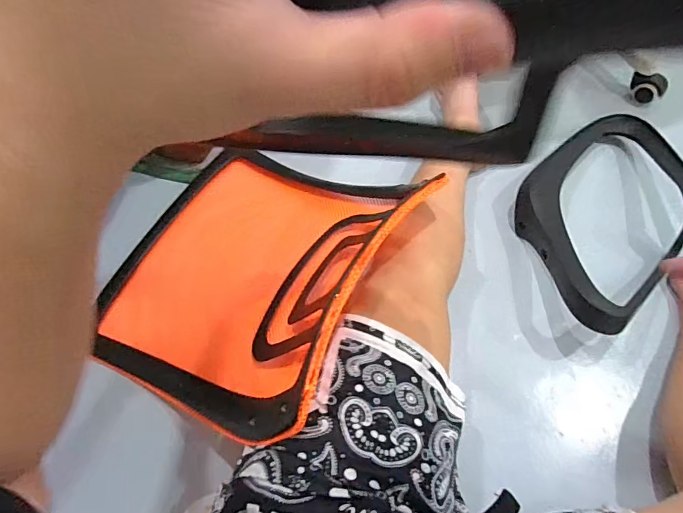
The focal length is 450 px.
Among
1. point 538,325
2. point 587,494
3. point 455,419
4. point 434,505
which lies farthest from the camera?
point 538,325

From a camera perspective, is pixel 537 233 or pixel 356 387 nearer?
pixel 356 387

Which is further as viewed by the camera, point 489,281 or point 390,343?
point 489,281

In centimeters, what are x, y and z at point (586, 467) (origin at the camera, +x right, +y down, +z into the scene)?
(31.6, 27.1, 56.9)

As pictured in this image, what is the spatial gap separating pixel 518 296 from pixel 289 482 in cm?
45.2

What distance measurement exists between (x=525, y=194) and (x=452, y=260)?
193 millimetres

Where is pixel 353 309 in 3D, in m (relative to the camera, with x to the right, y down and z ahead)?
(0.014, 0.061, 0.514)

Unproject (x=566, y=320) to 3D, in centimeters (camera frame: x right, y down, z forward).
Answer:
(34.0, 9.7, 66.8)

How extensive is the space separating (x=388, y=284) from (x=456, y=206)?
0.215 meters

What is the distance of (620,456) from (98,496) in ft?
2.146

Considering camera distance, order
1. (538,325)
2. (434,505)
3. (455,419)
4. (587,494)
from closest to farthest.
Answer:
(434,505)
(455,419)
(587,494)
(538,325)

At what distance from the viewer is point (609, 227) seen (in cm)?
73.6

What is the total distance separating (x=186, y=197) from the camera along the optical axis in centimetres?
76.0

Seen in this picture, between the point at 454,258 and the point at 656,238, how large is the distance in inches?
15.33

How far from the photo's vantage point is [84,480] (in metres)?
0.542

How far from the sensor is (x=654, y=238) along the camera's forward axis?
742 millimetres

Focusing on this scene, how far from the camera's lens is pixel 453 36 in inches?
3.33

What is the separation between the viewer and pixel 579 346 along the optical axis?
2.134 ft

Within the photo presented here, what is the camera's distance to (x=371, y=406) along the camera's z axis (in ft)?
1.472

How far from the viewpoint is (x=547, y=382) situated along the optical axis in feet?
2.092

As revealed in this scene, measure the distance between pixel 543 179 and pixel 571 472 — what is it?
0.424 meters

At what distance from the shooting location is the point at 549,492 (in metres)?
0.548
